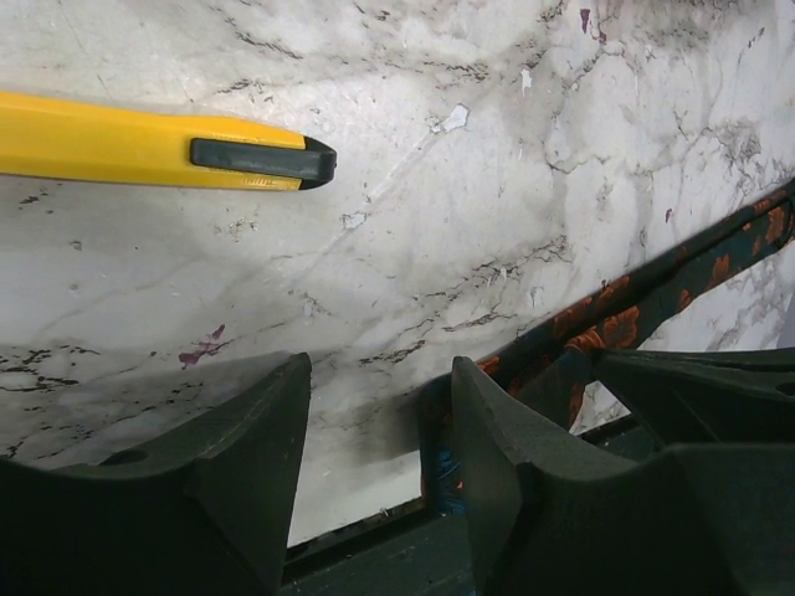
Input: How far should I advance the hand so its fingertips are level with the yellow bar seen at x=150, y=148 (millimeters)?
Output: 9 millimeters.
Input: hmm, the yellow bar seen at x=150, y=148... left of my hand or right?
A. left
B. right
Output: A
